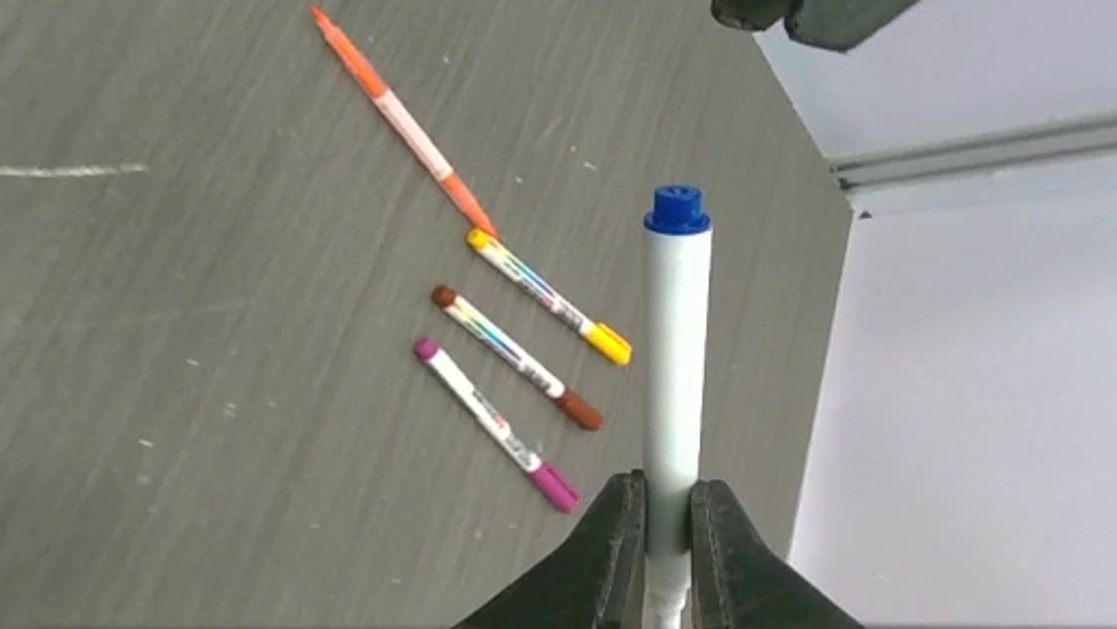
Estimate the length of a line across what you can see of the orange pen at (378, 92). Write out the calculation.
Real span ≈ 13.4 cm
Opposite edges: (312, 9), (494, 237)
Apparent span = √((494 - 312)² + (237 - 9)²) = 292 px
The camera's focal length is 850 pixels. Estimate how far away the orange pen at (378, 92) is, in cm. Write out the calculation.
Depth = focal length · real span / apparent span = 850 · 13.4 / 292 = 39.0 cm
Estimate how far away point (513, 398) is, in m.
0.47
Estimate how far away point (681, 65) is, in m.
0.62
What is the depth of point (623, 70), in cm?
56.0
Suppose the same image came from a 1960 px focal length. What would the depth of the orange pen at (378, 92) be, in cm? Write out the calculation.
Depth = focal length · real span / apparent span = 1960 · 13.4 / 292 = 89.9 cm
